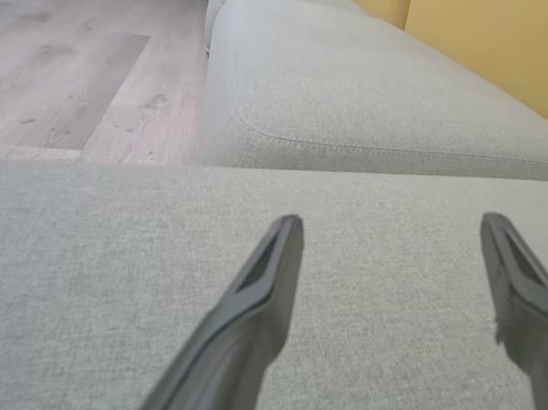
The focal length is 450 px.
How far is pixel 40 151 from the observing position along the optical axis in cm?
111.0

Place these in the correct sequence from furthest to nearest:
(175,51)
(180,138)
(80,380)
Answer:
(175,51), (180,138), (80,380)

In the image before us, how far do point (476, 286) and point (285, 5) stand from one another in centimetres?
109.9

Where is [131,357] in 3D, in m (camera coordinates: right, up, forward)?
(-0.049, -0.054, 0.175)

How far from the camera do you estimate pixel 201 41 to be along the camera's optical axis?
2.199 m

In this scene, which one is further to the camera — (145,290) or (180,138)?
(180,138)

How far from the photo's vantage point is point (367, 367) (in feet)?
0.566

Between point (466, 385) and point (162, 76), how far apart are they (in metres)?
1.666

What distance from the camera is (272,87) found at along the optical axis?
0.594 metres

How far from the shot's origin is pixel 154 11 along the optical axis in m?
2.660

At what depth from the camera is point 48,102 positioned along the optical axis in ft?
4.471

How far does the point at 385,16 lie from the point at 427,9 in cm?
30.9

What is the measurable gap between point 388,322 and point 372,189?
0.466 ft

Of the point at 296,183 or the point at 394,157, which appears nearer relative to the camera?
the point at 296,183

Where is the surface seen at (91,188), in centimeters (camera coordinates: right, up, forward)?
(-10.0, 0.9, 28.5)

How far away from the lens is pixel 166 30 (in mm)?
2277

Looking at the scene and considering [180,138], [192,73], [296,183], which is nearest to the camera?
[296,183]

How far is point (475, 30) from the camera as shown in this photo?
1015 millimetres

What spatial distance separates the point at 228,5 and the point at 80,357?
126.3 cm

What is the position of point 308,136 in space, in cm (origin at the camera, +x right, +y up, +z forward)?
(3.9, 7.6, 50.4)

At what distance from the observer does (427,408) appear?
157 millimetres

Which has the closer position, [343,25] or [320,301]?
[320,301]

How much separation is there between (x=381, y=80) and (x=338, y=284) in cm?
49.1
